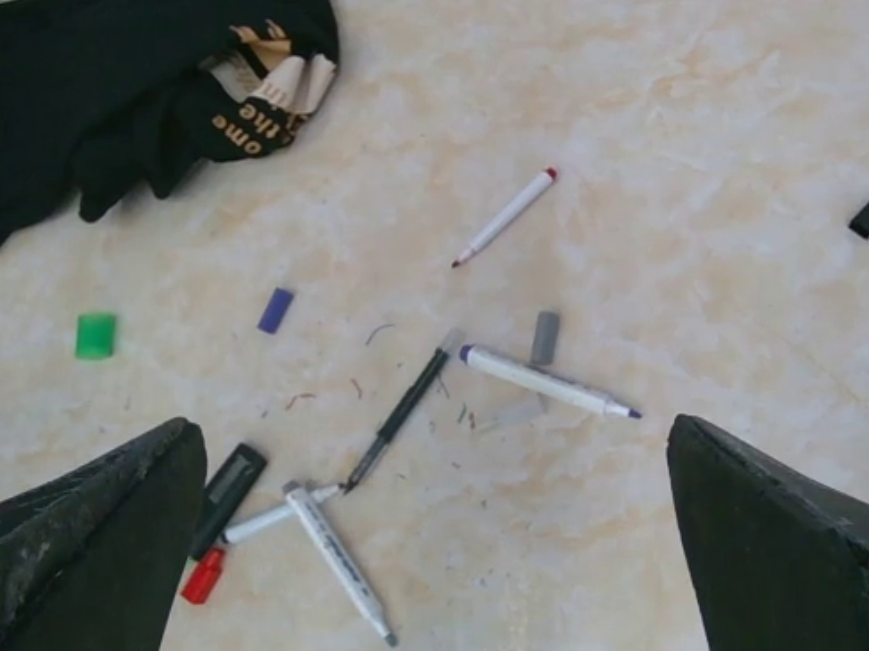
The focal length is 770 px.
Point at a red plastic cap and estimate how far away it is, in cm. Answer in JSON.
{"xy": [207, 569], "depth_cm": 46.9}
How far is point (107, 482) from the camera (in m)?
0.105
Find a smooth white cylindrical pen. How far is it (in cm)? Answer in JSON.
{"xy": [480, 359], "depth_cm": 46.4}
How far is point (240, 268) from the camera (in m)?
0.540
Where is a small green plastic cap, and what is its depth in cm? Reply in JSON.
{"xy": [97, 323], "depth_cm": 54.6}
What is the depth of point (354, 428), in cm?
48.1
